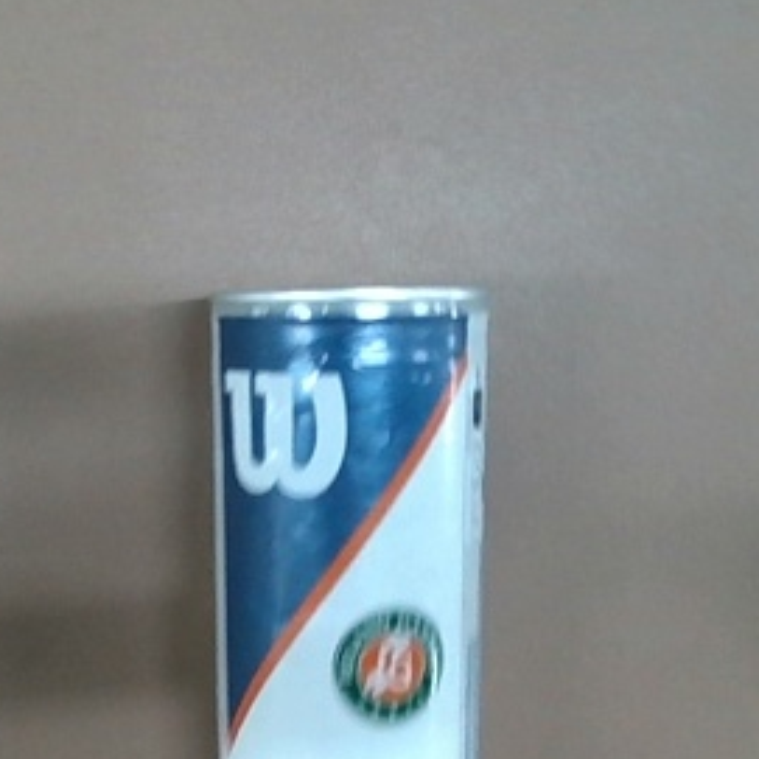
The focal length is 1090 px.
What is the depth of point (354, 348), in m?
0.264
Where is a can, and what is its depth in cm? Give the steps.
Position in the image: (348, 390)
Edges: (219, 674), (477, 674)
Span in pixels = 477 - 219 = 258 px
Actual span ≈ 6.9 cm
Distance = focal length * actual span / span in pixels = 1090 * 6.9 / 258 = 29.2 cm
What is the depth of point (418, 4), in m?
0.317
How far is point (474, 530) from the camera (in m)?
0.287
